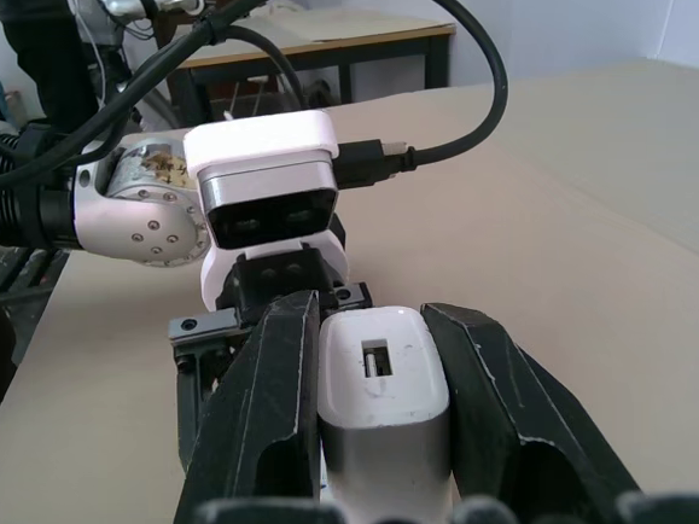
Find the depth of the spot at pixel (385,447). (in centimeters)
7.4
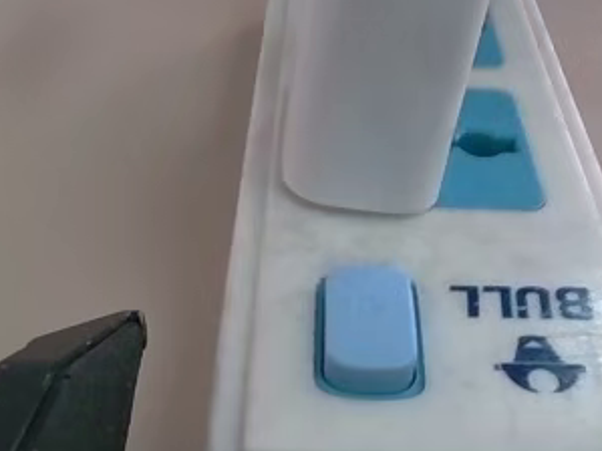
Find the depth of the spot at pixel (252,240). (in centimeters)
11.3
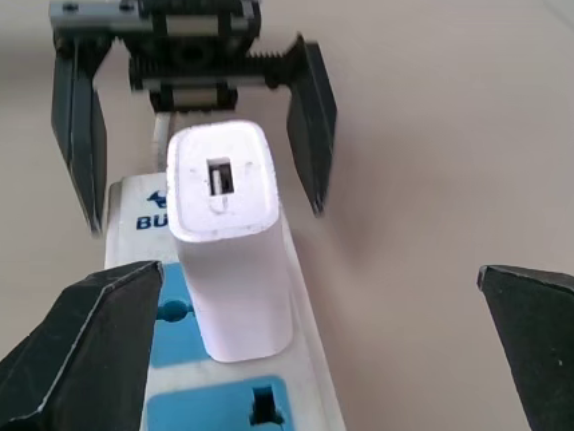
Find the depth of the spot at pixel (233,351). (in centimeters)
13.4
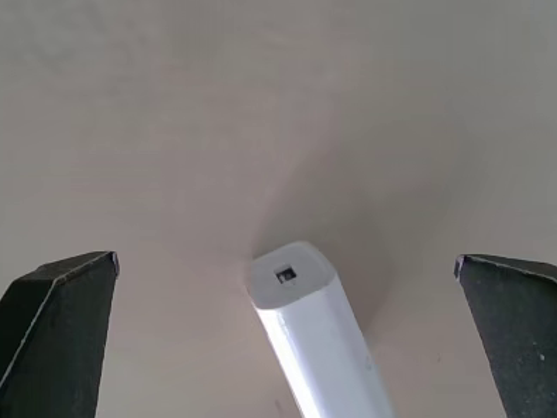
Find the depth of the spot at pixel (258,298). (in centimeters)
15.8
